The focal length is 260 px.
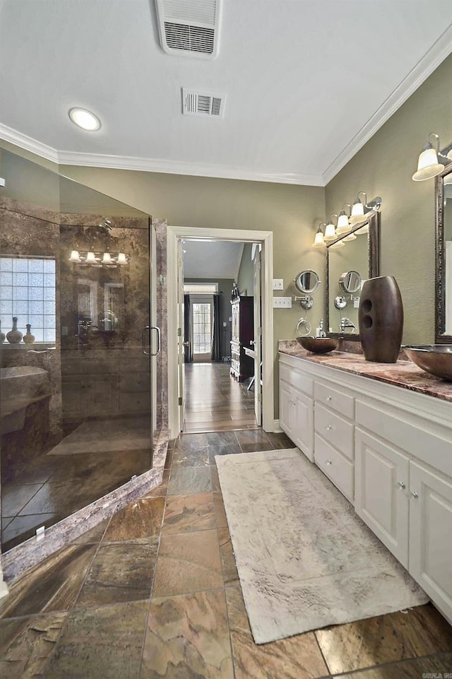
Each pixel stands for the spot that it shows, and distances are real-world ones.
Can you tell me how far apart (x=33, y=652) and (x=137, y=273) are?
2.30 meters

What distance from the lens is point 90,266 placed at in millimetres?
2373

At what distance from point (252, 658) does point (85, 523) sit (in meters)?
1.02

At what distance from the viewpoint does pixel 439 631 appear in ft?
3.08

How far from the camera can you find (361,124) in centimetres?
205

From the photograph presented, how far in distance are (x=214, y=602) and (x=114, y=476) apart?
1.02m

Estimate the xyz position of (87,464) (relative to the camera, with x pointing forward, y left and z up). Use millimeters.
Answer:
(1838, 984, -891)

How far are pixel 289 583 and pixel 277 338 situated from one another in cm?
198

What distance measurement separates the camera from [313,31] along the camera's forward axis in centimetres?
138

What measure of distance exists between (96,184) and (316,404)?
2.80m

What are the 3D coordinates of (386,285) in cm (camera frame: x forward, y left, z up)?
(153, -96, 32)

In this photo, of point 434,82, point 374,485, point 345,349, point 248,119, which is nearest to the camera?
point 374,485

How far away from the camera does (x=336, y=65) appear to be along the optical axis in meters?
1.57

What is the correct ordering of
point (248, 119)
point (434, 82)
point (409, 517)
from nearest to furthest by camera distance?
1. point (409, 517)
2. point (434, 82)
3. point (248, 119)

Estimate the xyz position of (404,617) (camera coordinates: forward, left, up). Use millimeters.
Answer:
(982, -679, -1060)

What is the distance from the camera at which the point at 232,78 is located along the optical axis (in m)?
1.65

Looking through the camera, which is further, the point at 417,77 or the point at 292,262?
the point at 292,262

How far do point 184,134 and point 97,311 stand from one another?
66.5 inches

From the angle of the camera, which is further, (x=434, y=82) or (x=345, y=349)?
(x=345, y=349)

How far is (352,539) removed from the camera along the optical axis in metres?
1.34

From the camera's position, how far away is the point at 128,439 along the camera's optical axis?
2.15 meters

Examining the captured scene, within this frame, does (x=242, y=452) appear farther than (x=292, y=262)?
No

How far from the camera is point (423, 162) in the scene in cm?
146
